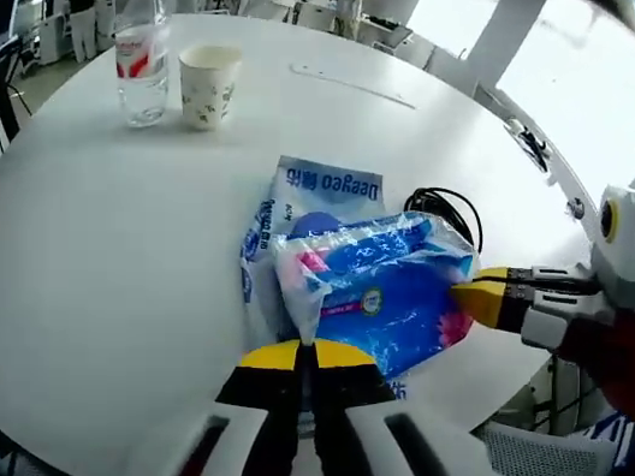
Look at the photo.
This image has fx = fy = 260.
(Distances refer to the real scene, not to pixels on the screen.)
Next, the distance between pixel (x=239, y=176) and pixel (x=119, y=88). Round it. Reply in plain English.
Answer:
Taking depth into account, pixel (x=239, y=176) and pixel (x=119, y=88) are 17 cm apart.
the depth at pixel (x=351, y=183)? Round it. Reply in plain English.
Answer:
Pixel (x=351, y=183) is at a depth of 23 cm.
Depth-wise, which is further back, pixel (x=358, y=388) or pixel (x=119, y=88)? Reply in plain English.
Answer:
Between pixel (x=119, y=88) and pixel (x=358, y=388), the one that lies farther from the camera is pixel (x=119, y=88).
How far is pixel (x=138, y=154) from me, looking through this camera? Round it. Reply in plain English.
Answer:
From the viewpoint of this photo, pixel (x=138, y=154) is 19 cm away.
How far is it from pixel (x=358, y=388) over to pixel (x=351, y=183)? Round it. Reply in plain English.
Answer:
In the real scene, pixel (x=358, y=388) and pixel (x=351, y=183) are separated by 19 cm, point to point.
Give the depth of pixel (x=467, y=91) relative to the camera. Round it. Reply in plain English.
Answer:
The camera's distance to pixel (x=467, y=91) comes out to 135 cm.
